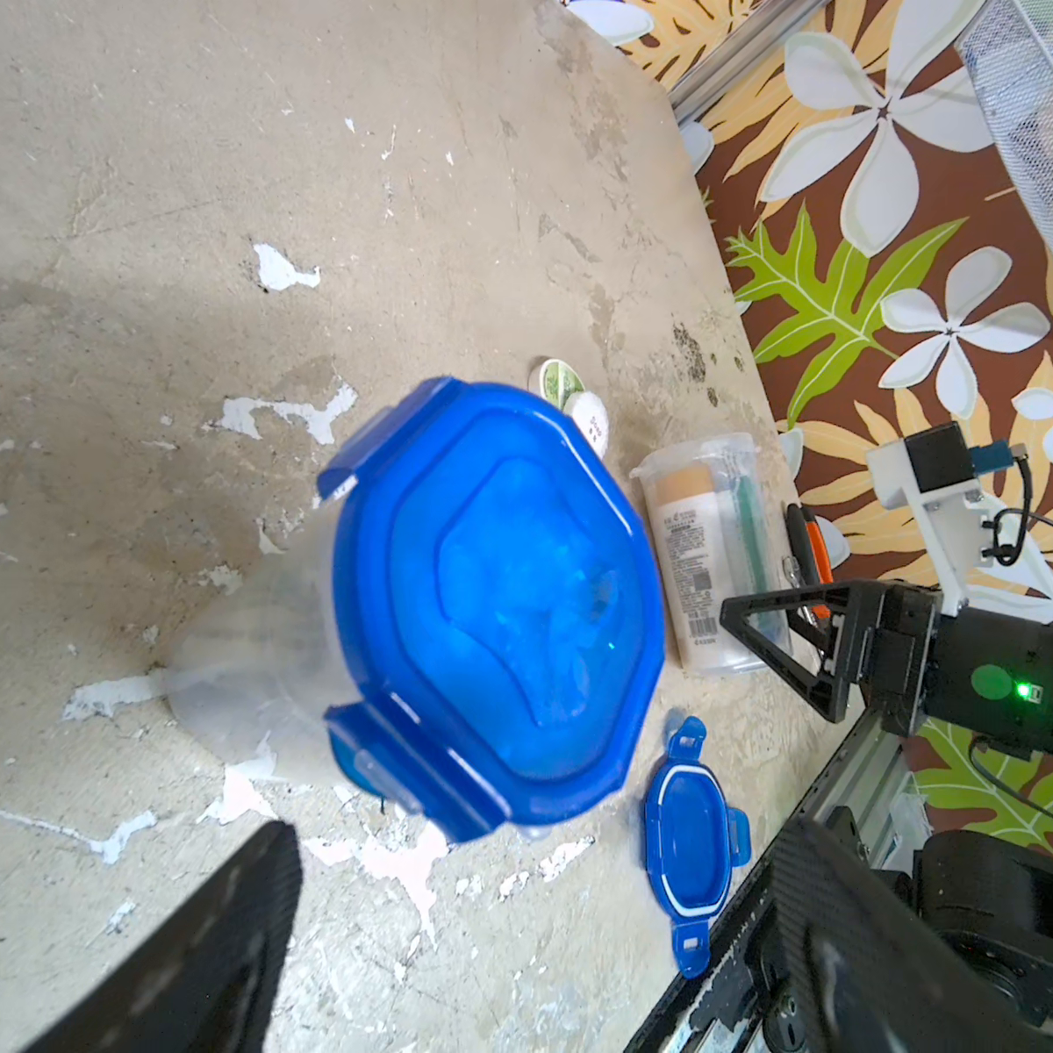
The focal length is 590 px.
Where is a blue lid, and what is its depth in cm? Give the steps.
Location: (496, 572)
Endpoints: (485, 385), (500, 823)
Apparent size = sqrt((500 - 485)^2 + (823 - 385)^2) = 438 px
True size ≈ 7.8 cm
Distance from the camera = focal length * true size / apparent size = 590 * 7.8 / 438 = 10.5 cm
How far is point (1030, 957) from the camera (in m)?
0.315
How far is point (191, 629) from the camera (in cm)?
20.6
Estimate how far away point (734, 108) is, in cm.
73.5
